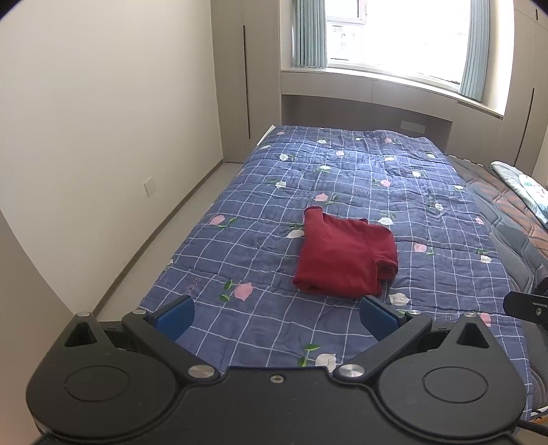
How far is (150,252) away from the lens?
1418 millimetres

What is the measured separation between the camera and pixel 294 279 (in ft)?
1.738

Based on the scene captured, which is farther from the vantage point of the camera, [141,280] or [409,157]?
[141,280]

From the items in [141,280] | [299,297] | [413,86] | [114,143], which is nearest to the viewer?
[299,297]

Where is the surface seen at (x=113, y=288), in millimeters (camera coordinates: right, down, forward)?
(-898, 282, 1188)

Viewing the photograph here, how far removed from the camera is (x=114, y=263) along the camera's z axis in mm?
1188

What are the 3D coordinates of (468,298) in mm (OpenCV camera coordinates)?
(475, 153, 496)

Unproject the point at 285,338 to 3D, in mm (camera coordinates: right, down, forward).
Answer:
(16, 194, 464)

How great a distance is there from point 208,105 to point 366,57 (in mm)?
1515

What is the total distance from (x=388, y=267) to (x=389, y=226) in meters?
0.216

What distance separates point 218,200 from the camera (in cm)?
84.5

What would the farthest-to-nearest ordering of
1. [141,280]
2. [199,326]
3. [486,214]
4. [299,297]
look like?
[141,280], [486,214], [299,297], [199,326]

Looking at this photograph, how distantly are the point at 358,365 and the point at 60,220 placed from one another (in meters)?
1.224

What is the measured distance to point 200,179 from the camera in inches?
76.28

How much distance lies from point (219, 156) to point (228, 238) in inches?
65.71

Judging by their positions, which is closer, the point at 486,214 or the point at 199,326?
the point at 199,326

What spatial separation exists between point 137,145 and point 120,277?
29.07 inches

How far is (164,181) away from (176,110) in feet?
1.581

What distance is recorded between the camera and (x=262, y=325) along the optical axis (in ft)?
1.604

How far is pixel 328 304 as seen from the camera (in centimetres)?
53.0

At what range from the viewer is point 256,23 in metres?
1.387

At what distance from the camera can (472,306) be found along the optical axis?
476 millimetres

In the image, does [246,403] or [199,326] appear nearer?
[246,403]
